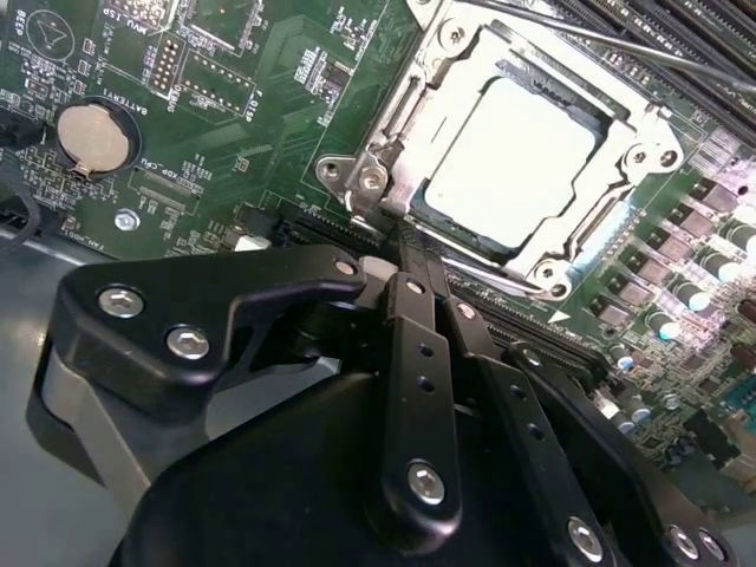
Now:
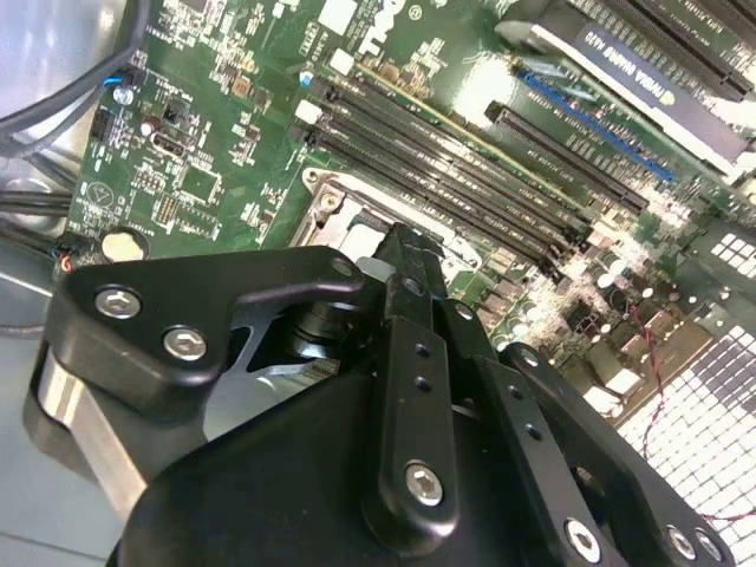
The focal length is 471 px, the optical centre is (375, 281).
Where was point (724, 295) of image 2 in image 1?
out of view
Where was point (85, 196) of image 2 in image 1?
[25, 39]
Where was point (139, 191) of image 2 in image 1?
[120, 28]
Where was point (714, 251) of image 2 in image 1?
out of view
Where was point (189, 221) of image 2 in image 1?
[207, 86]
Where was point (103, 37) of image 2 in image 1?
out of view
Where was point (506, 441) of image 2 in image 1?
on the gripper
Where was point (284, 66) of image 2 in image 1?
out of view
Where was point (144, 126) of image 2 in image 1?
out of view
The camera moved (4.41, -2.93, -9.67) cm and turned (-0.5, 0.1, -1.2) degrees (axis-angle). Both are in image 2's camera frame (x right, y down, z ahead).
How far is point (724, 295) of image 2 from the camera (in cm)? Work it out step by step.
Same point in image 1: out of view, so can't triangulate
Depth ≈ 23.3 cm
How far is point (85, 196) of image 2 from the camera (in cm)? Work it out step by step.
Same point in image 1: (25, 39)
Lens distortion: small
With the camera's turn undone = (25, 39) rotated by (0.5, -0.1, 1.2) degrees = (27, 26)
Shift in y = 26 − 196 = -170 px
Pixels from centre = 26 − 281 = -255 px
Depth = (focal length × move down − pixels from centre × move ahead) ÷ shift = (471 × (-2.93) − (-255) × (-9.67)) ÷ (-170) = (-1380.03 − 2465.85) ÷ (-170) = -3845.88 ÷ (-170) = 22.6 cm
